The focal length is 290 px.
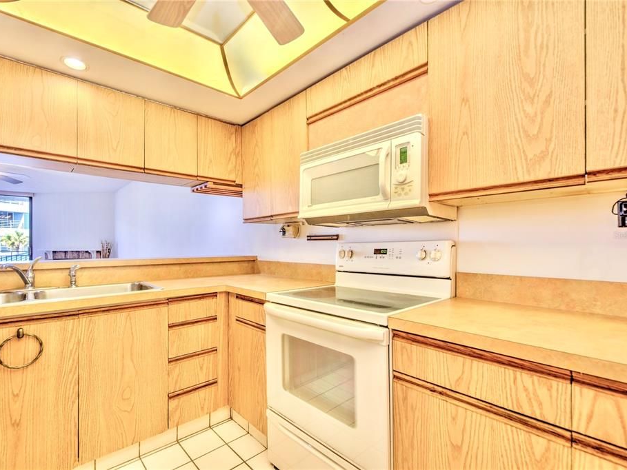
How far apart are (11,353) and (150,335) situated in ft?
1.83

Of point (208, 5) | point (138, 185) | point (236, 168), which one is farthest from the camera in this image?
point (138, 185)

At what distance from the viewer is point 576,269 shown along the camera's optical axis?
115 cm

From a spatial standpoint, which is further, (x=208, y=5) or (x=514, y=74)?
(x=208, y=5)

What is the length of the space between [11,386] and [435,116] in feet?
7.13

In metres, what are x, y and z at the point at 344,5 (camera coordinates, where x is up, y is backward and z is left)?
(1.06, -1.36, -0.14)

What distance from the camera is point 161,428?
1.61 m

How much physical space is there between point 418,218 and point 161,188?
4487 mm

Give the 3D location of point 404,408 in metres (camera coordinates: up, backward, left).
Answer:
(-0.61, -1.03, -0.32)

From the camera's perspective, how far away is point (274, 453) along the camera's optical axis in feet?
4.87

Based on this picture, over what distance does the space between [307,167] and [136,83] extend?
46.7 inches

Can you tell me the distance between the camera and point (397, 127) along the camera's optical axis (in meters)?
1.31

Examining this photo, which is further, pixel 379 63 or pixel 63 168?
pixel 63 168

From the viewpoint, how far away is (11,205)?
5.81 m

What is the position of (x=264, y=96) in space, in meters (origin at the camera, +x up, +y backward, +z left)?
(0.93, -1.95, 0.33)

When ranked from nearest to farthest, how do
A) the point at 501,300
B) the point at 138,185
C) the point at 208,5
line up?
the point at 501,300 → the point at 208,5 → the point at 138,185

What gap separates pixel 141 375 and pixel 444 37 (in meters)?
2.20

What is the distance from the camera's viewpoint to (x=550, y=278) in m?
1.21

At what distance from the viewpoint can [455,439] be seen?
917 millimetres

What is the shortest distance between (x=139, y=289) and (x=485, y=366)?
81.4 inches

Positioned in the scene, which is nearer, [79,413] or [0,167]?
[79,413]

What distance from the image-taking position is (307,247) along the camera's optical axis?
2234mm

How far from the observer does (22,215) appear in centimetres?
596
